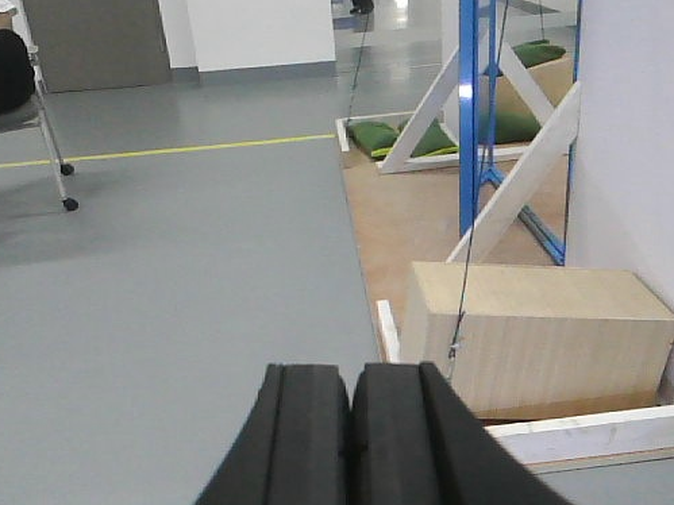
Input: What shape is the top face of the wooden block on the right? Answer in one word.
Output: Rectangular
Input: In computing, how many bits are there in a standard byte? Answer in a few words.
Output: Eight bits
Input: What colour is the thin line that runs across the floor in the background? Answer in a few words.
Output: Bright yellow
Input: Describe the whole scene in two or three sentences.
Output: The photo shows an indoor space with a smooth grey floor, and dark gripper fingers reach in from the bottom edge. On the right is a low-framed area with a pale wooden block, slanted white braces, blue metal posts and green cushion-like bags. A wheeled chair stands at the left, with pale walls and a grey door further back.
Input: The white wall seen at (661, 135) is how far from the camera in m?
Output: around 1.29 m
